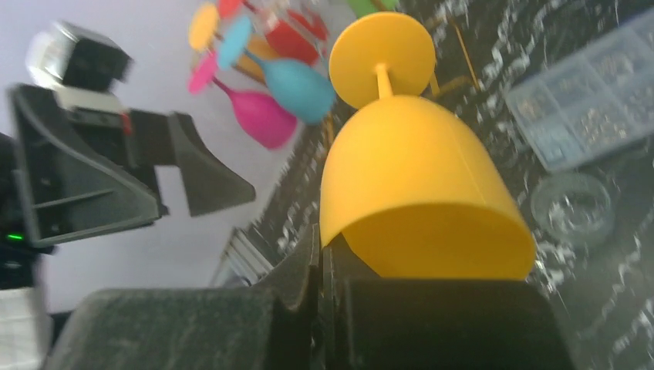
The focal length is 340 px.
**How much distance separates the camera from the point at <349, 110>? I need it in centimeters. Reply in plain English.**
The point at <349, 110> has a depth from the camera of 75.5 cm.

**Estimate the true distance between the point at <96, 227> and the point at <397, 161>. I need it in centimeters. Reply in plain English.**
The vector from the point at <96, 227> to the point at <397, 161> has a length of 18.9 cm.

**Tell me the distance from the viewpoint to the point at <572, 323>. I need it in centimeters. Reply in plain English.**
From the viewpoint of this photo, the point at <572, 323> is 39.9 cm away.

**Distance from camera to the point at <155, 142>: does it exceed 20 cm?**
yes

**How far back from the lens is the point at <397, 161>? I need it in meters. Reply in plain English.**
In camera coordinates, the point at <397, 161> has a depth of 0.120 m.

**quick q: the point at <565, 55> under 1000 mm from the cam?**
yes

